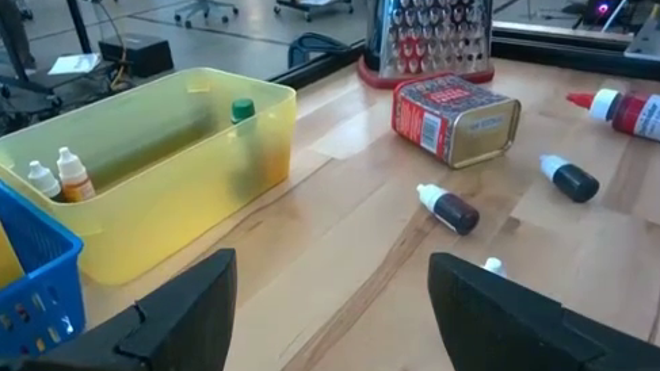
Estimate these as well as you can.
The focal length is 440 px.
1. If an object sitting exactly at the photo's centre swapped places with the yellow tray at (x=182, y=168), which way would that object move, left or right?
left
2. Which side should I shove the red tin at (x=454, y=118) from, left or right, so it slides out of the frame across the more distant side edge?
right
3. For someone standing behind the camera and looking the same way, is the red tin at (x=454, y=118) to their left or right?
right
